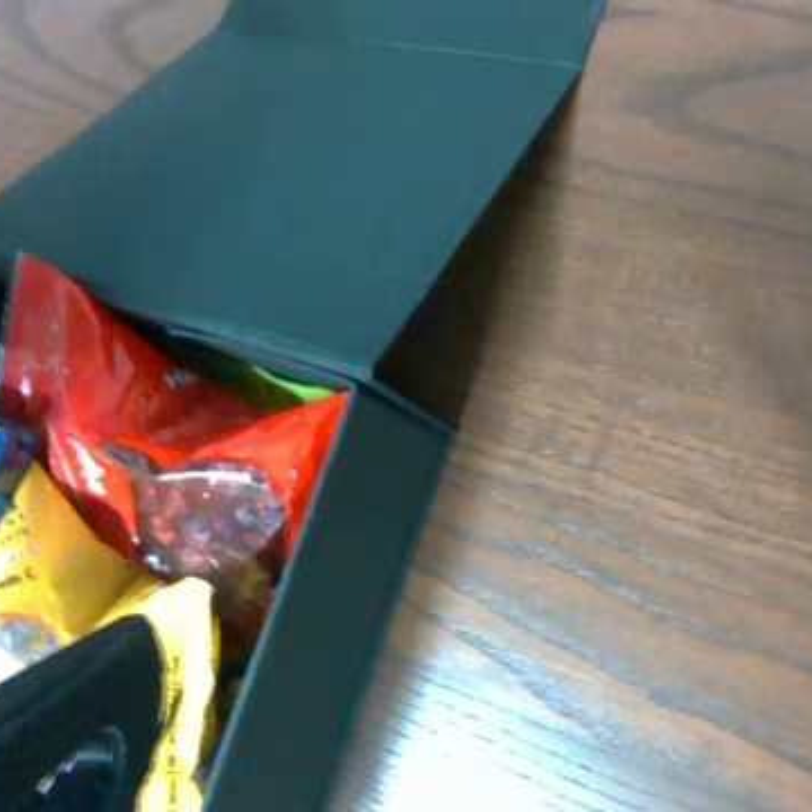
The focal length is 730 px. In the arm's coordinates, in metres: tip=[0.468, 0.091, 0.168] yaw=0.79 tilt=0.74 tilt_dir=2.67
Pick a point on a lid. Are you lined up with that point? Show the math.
Lid: at (256, 206)
Going straight down, the gripper lands at: (636, 628)
Offset right in the image ~ -0.130 m
Offset up in the image ~ 0.153 m
Image right, in the arm's axes = (cos(yaw), sin(yaw)) = (cos(0.79), sin(0.79)) = (0.704, 0.710)
Image up, in the arm's axes = (-sin(yaw), cos(yaw)) = (-0.710, 0.704)
Move = offset right * image right + offset up * image up = -0.130 * (0.704, 0.710) + 0.153 * (-0.710, 0.704) = (-0.200, 0.015) m
New position = tip + move = (0.468, 0.091) + (-0.200, 0.015) = (0.268, 0.106) m
Distance to move = sqrt((-0.200)**2 + 0.015**2) = 0.201 m
Lined up (within 0.02 m)? 0.201 >= 0.02, so no
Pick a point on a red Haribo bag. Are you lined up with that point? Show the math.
Red Haribo bag: at (186, 472)
Going straight down, the gripper lands at: (636, 628)
Offset right in the image ~ -0.136 m
Offset up in the image ~ 0.049 m
Image right, in the arm's axes = (cos(yaw), sin(yaw)) = (cos(0.79), sin(0.79)) = (0.704, 0.710)
Image up, in the arm's axes = (-sin(yaw), cos(yaw)) = (-0.710, 0.704)
Move = offset right * image right + offset up * image up = -0.136 * (0.704, 0.710) + 0.049 * (-0.710, 0.704) = (-0.131, -0.062) m
New position = tip + move = (0.468, 0.091) + (-0.131, -0.062) = (0.337, 0.029) m
Distance to move = sqrt((-0.131)**2 + (-0.062)**2) = 0.145 m
Lined up (within 0.02 m)? 0.145 >= 0.02, so no
